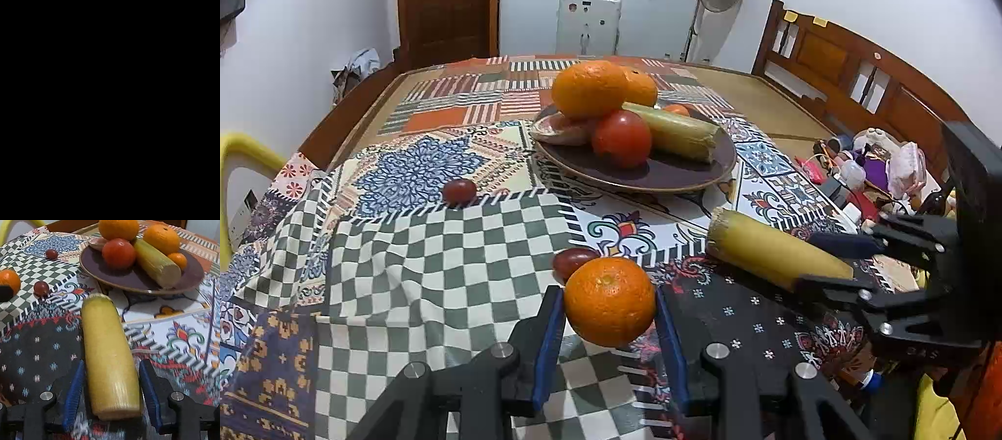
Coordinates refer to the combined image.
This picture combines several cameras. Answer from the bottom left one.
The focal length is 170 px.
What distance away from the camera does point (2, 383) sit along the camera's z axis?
13.3 cm

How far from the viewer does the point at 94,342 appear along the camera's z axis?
5.17 inches

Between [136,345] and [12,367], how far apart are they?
122 millimetres

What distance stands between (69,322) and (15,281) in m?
0.074

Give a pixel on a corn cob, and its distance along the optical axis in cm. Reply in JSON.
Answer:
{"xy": [107, 355], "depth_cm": 11.8}

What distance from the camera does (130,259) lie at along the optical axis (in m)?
0.218

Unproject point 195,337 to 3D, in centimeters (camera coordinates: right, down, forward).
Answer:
(9.6, 0.9, 17.6)

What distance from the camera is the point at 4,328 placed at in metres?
0.174

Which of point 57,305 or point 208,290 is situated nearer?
point 57,305

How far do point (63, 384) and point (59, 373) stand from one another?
5.7 centimetres

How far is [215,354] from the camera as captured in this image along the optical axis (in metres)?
0.160

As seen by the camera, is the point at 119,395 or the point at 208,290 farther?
the point at 208,290

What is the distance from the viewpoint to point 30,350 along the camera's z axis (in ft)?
0.513

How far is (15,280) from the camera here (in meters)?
0.152

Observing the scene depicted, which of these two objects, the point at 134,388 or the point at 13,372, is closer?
the point at 134,388

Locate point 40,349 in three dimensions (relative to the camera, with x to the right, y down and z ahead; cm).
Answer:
(-6.8, 2.0, 15.7)

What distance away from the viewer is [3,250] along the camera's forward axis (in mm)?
350
